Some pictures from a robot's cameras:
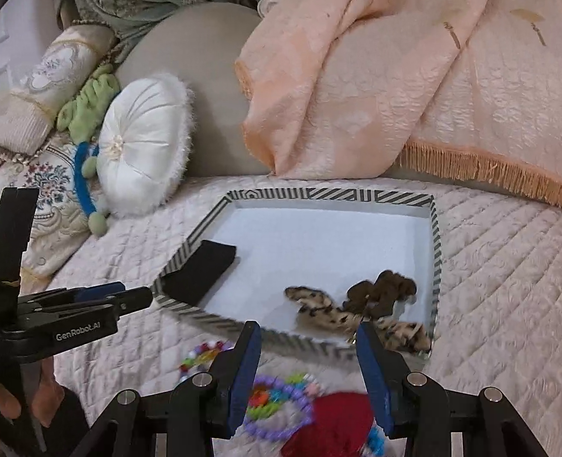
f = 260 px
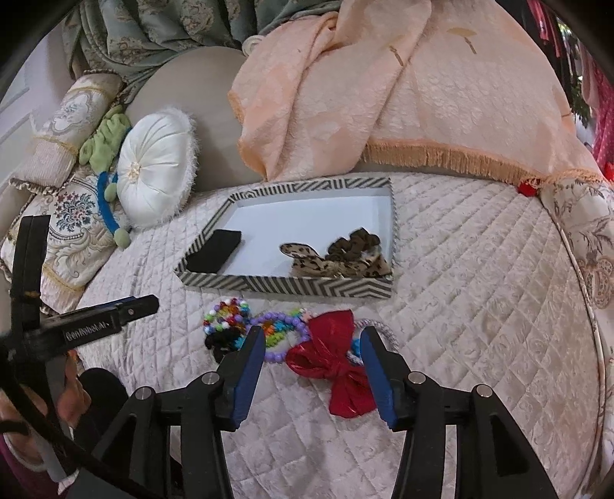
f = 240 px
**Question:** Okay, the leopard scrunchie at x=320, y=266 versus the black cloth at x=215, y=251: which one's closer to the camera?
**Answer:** The nearer one is the leopard scrunchie.

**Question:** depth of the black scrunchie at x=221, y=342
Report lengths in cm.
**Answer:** I'd estimate 24.9 cm.

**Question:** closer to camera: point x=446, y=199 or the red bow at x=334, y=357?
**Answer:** The red bow at x=334, y=357 is nearer the lens.

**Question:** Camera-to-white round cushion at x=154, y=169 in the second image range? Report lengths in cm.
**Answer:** Around 50.1 cm.

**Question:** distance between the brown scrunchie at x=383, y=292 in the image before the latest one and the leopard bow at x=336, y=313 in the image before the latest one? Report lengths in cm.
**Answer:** Best guess: 4.7 cm.

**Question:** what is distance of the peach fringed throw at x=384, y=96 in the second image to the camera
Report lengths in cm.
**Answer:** I'd say 32.9 cm.

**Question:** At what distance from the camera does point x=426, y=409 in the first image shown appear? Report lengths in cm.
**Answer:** Close to 5.1 cm.

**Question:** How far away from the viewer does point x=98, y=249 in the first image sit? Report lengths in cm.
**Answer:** Around 54.8 cm.

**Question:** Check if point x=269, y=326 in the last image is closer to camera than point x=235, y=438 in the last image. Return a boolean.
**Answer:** false

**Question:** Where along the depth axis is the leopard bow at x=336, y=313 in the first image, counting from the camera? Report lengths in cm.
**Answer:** I'd estimate 22.6 cm.

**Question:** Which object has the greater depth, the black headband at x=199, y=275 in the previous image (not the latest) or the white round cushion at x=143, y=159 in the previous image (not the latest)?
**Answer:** The white round cushion is farther.

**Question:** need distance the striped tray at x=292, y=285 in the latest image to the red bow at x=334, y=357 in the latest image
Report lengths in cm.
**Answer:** About 10.7 cm.

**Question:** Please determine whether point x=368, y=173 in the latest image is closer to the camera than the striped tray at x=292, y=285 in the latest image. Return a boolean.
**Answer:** false

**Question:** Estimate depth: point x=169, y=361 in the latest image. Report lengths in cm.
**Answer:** I'd estimate 26.3 cm.

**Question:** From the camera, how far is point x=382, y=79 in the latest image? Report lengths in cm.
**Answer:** It's roughly 30.9 cm from the lens.

